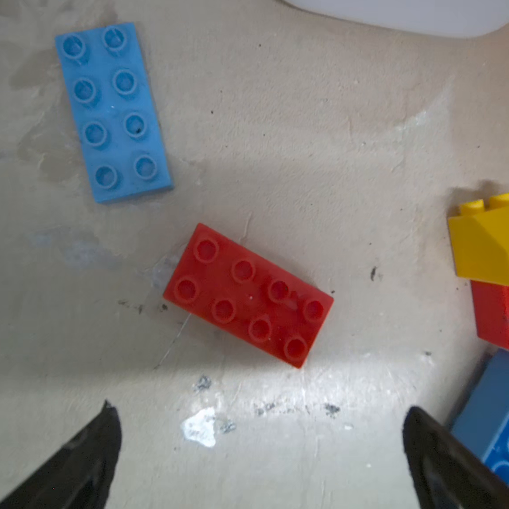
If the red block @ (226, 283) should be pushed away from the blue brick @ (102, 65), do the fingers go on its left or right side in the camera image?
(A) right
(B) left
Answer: B
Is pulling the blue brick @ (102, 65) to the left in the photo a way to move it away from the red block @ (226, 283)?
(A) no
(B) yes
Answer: B
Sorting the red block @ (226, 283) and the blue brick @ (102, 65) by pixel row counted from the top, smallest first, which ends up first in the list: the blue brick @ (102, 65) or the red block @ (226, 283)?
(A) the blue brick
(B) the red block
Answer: A
